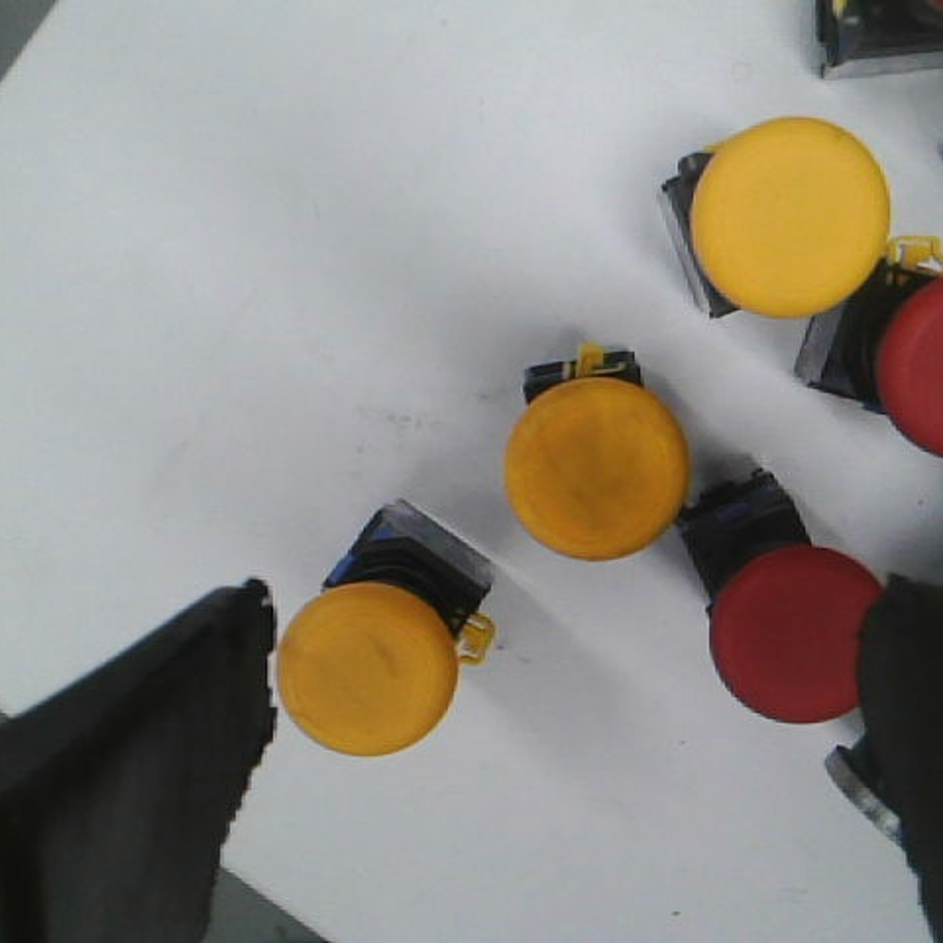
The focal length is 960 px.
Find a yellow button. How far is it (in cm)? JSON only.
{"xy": [792, 197], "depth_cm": 18.6}
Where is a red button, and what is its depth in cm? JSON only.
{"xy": [788, 617], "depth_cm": 20.0}
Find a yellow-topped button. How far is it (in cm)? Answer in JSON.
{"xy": [368, 659], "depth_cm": 20.2}
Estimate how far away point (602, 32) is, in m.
0.253
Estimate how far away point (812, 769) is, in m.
0.286
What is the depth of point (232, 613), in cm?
10.5
